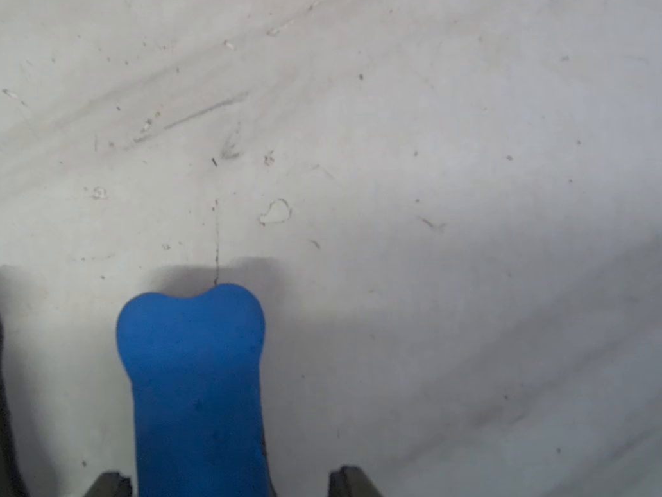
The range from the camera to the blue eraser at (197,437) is 10.0 cm.
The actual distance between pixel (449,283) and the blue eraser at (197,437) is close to 8.5 cm.
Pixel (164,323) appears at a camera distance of 10.2 cm.
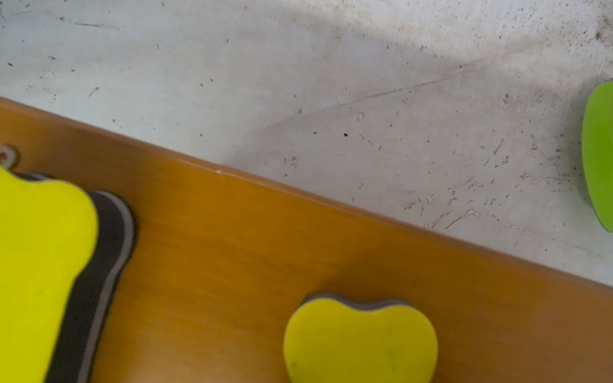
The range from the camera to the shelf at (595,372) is 9.9 cm.
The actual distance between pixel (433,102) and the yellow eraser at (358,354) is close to 21.0 cm.
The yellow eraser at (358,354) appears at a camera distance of 8.9 cm.
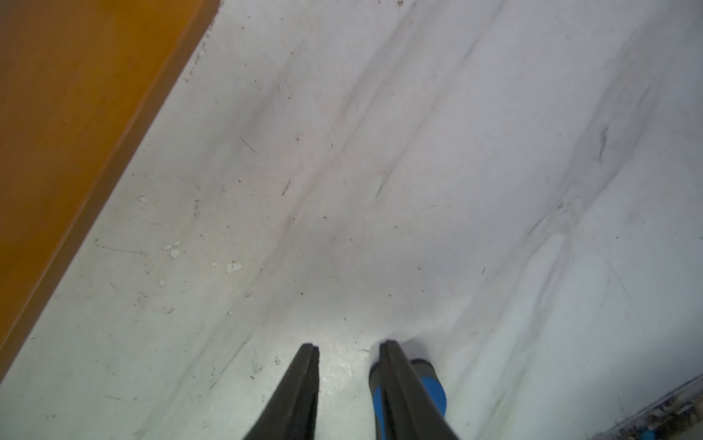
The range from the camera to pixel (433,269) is 14.6 cm.
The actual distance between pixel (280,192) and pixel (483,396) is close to 16.4 cm.
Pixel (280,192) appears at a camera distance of 14.9 cm.
